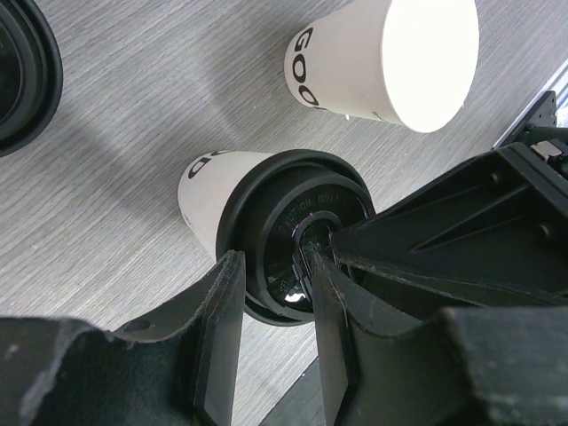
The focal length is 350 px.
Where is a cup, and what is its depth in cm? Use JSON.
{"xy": [393, 61], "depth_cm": 17.8}
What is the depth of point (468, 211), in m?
0.14
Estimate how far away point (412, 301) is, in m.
0.17
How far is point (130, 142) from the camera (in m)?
0.22
